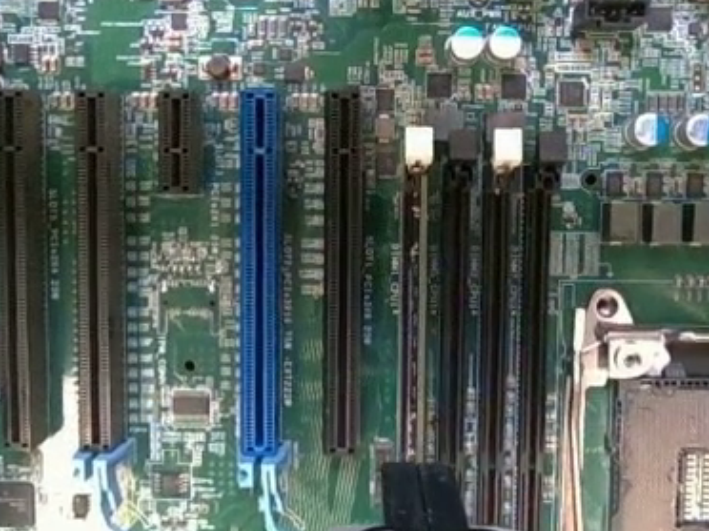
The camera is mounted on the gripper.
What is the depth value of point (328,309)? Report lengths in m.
Its depth is about 0.191 metres.
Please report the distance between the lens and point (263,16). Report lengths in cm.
The camera is 18.8 centimetres from point (263,16).
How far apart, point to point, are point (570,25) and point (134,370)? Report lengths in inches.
approx 5.6 inches
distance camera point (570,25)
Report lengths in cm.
18.7 centimetres or so.
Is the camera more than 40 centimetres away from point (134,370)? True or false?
False.
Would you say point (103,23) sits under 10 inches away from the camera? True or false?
True.
